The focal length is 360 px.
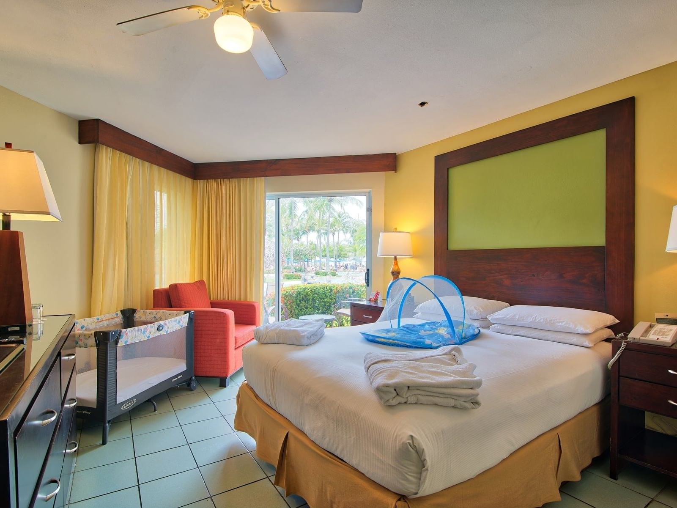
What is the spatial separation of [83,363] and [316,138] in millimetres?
2906

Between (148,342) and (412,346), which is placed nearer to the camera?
(412,346)

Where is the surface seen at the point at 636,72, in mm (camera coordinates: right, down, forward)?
(1982, -1211, 2373)

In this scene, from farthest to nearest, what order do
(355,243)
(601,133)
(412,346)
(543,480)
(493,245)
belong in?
(355,243)
(493,245)
(601,133)
(412,346)
(543,480)

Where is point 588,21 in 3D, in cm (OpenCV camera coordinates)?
(130, -121, 186)

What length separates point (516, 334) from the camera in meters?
2.49

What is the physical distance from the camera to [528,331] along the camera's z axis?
2.43 meters

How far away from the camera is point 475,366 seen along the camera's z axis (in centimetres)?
157

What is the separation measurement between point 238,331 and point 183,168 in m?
2.21

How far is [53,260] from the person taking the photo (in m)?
2.89

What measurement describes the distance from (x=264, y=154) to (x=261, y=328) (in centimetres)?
262

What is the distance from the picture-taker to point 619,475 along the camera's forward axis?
1.99 meters

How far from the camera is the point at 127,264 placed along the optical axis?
3.63 meters

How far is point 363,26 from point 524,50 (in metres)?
0.99

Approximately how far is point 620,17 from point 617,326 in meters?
1.89

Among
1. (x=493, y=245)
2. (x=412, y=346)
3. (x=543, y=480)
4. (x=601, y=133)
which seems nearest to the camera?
(x=543, y=480)

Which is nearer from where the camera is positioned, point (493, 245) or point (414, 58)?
point (414, 58)

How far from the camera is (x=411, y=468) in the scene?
1.16 meters

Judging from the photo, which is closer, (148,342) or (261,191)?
(148,342)

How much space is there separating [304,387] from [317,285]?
2.95 meters

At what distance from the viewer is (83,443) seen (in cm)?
233

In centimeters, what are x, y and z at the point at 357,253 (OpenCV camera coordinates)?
(23, -1, 445)

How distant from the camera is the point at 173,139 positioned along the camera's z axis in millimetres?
3723
